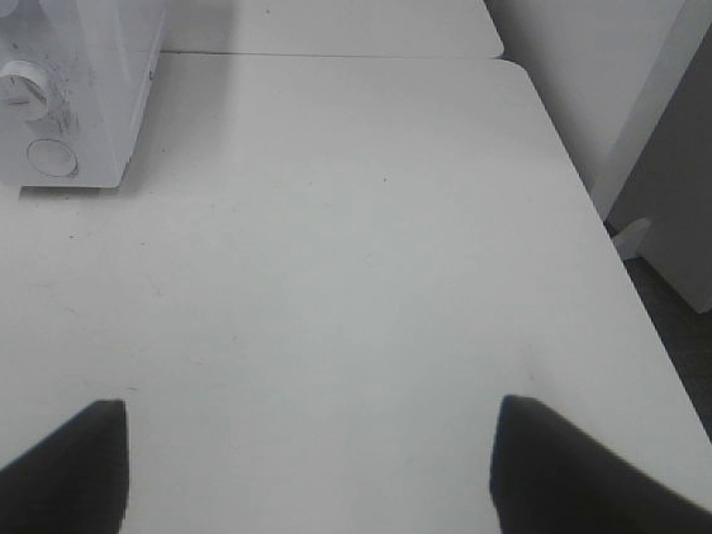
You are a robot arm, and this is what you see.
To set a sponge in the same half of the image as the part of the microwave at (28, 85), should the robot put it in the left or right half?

Left

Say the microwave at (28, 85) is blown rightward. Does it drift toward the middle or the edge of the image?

The middle

